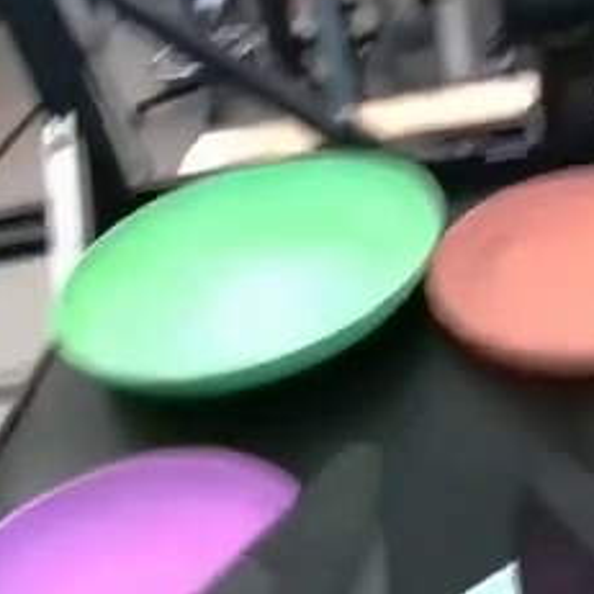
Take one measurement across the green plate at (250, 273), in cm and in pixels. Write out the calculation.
Real size ≈ 24.3 cm
Opposite edges: (54, 325), (441, 229)
Size in pixels = √((441 - 54)² + (325 - 229)²) = 399 px
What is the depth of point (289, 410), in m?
0.455
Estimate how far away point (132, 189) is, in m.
0.659
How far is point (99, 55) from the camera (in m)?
0.613
